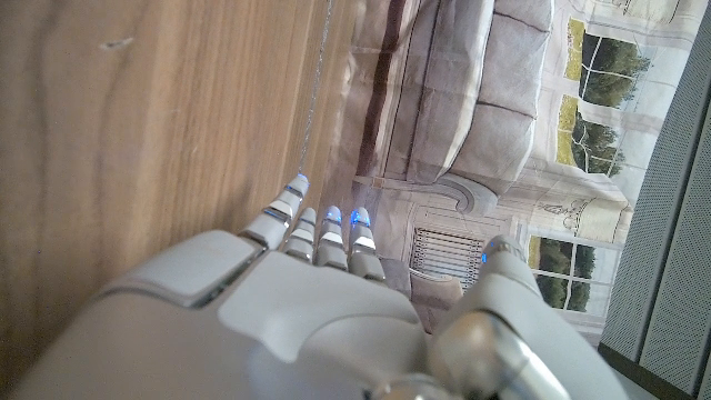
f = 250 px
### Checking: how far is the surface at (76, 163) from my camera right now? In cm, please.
7.9

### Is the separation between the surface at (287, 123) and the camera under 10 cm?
no

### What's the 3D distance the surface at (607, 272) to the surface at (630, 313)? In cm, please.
85.9

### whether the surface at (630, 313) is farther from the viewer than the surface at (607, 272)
yes

